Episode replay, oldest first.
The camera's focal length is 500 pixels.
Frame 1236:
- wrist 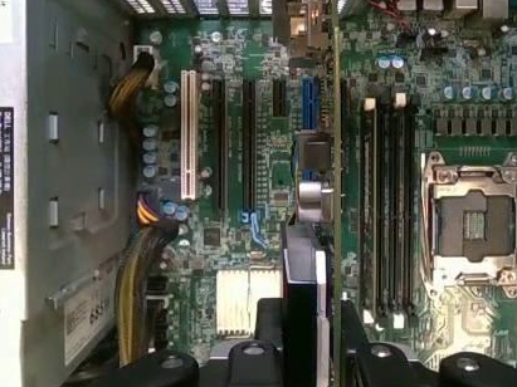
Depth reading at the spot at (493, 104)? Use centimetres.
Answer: 33.6 cm
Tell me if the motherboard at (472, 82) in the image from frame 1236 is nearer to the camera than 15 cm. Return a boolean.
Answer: false
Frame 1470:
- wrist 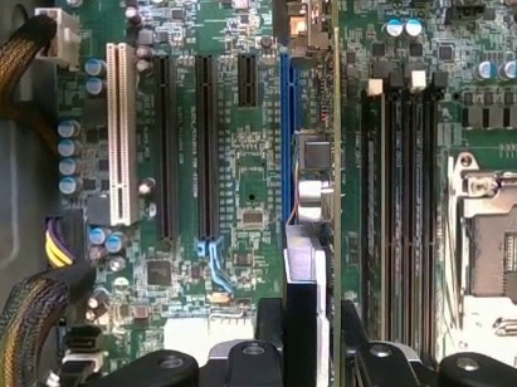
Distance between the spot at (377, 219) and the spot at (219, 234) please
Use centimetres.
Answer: 7.8 cm
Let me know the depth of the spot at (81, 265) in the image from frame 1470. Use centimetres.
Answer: 19.7 cm
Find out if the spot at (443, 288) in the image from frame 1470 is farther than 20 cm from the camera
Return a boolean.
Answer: true
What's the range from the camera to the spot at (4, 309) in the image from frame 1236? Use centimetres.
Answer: 20.4 cm
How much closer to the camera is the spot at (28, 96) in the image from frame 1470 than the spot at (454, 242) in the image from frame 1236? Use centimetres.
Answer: 12.0 cm
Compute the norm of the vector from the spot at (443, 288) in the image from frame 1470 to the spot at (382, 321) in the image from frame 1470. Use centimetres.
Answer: 3.5 cm
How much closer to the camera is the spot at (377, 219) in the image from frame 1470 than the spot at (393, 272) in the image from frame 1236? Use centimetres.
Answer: 9.7 cm
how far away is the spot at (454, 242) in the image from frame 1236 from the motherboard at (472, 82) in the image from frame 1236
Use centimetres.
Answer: 11.1 cm
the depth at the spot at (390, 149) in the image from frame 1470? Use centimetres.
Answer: 24.0 cm
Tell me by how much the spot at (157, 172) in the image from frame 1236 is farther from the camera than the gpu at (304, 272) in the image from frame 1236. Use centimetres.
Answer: 20.0 cm
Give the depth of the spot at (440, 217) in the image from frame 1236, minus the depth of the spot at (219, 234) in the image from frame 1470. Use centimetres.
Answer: 9.2 cm
